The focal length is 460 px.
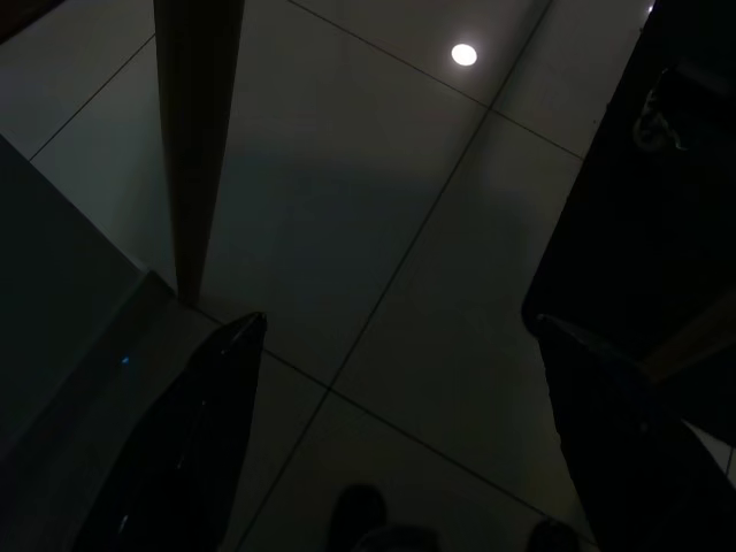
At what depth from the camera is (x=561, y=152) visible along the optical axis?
847 mm

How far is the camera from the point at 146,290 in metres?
0.657

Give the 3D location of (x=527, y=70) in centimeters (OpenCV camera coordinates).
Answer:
(31.6, -40.3, 89.3)

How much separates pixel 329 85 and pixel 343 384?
1.761 feet

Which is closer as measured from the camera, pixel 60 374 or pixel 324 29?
pixel 60 374

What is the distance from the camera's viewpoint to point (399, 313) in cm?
72.1

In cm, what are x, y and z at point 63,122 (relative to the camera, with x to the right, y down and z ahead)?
(-52.2, -26.4, 78.2)

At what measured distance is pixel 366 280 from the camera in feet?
2.402

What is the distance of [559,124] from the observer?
86.2cm

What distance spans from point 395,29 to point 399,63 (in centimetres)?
7.9

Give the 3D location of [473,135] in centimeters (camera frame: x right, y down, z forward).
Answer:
(19.8, -26.0, 84.7)

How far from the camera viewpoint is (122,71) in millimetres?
829

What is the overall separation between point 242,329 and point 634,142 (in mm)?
961

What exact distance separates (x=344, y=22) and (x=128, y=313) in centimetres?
66.4

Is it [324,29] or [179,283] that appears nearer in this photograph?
[179,283]

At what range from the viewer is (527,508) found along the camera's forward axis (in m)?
0.636

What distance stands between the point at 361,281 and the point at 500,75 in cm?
50.4

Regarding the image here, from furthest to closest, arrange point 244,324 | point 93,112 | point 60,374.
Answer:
point 93,112, point 60,374, point 244,324

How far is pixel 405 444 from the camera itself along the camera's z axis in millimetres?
651

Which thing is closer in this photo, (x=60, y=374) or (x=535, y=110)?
(x=60, y=374)

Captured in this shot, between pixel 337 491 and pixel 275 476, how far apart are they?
0.087 metres

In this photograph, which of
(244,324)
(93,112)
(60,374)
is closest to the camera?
(244,324)

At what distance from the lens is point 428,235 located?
781mm
